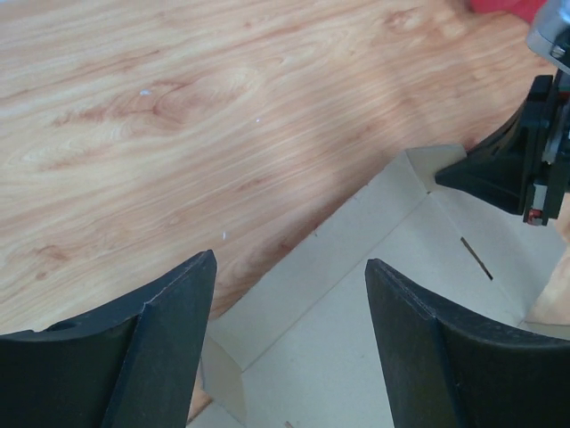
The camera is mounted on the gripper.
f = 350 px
Q: What distance separates the spot at pixel (143, 234) from the camera? Answer in a sentence.
A: From the viewpoint of this photo, the spot at pixel (143, 234) is 315 millimetres away.
Q: What distance separates the spot at pixel (73, 304) from the camera? Answer in a sentence.
A: From the viewpoint of this photo, the spot at pixel (73, 304) is 291 millimetres away.
Q: What distance separates the spot at pixel (41, 198) from the camera? Answer in a sentence.
A: From the viewpoint of this photo, the spot at pixel (41, 198) is 301 millimetres away.
